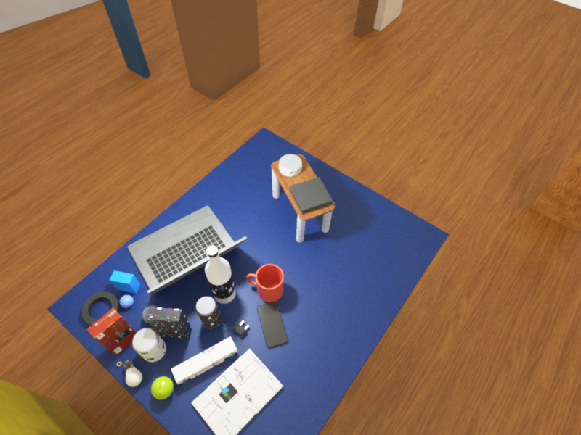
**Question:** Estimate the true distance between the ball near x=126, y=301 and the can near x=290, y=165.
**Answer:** around 2.4 ft

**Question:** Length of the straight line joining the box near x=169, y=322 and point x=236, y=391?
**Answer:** around 0.9 ft

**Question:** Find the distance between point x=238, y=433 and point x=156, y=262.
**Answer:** around 2.1 ft

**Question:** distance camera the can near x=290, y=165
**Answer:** around 4.7 ft

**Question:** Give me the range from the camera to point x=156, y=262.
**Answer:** around 4.6 ft

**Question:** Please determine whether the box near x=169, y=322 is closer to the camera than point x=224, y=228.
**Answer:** yes

